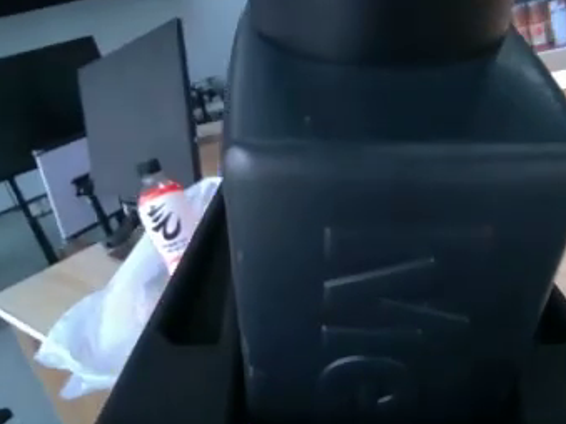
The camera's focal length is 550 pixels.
how far away is the surface at (x=416, y=311) from the dark bottle @ (x=403, y=219)
Measure in centimeters.
=> 1.3
How far away from the viewer does the dark bottle @ (x=403, y=219) sit in centimeters?
=> 5.3
Need depth of the surface at (x=378, y=363) from the camera. Measure in centimeters.
=> 6.6
What is the distance between the surface at (x=284, y=423) and the surface at (x=142, y=277), measured point to point in centimeters?
=> 69.7
